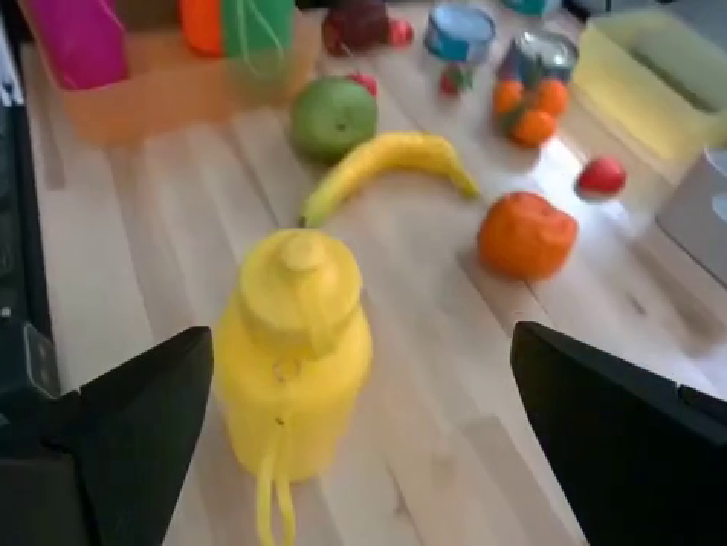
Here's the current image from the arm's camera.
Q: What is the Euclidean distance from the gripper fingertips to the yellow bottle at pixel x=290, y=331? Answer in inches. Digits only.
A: 2.9
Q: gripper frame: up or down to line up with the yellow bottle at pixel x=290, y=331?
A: down
